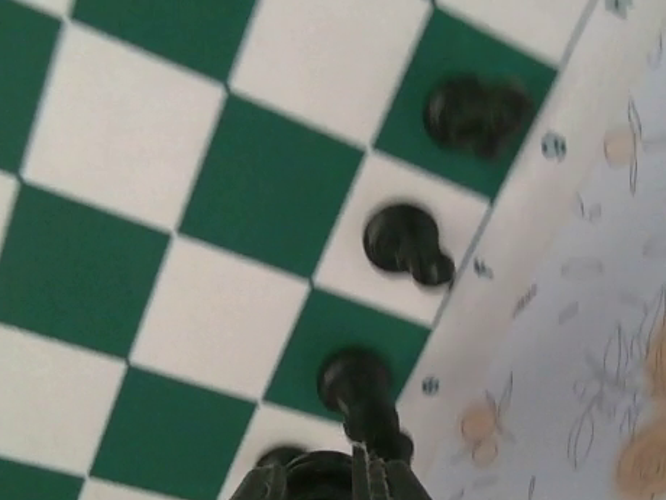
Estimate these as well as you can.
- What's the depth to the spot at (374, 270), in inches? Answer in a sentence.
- Looking through the camera, the spot at (374, 270) is about 6 inches away.
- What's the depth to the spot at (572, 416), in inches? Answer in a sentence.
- Looking through the camera, the spot at (572, 416) is about 8 inches away.
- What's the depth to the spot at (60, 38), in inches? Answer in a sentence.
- Looking through the camera, the spot at (60, 38) is about 5 inches away.
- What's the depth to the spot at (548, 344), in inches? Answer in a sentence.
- Looking through the camera, the spot at (548, 344) is about 7 inches away.
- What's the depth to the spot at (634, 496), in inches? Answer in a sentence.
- Looking through the camera, the spot at (634, 496) is about 8 inches away.
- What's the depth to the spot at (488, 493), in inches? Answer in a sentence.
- Looking through the camera, the spot at (488, 493) is about 8 inches away.
